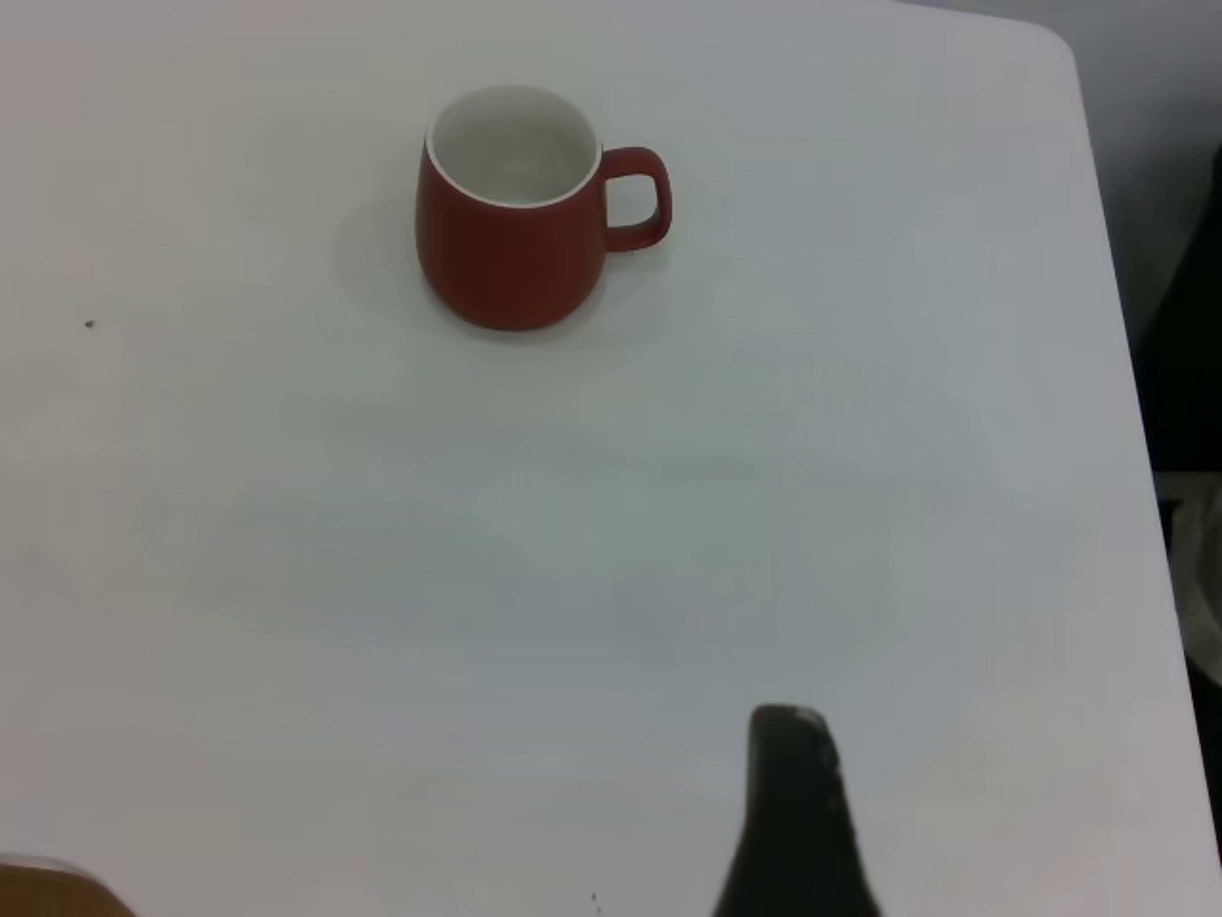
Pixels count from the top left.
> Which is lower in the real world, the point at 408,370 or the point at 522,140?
point at 408,370
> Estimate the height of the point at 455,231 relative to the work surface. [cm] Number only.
5.5
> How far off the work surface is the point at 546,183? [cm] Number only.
3.5
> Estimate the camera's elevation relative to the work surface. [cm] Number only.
46.0
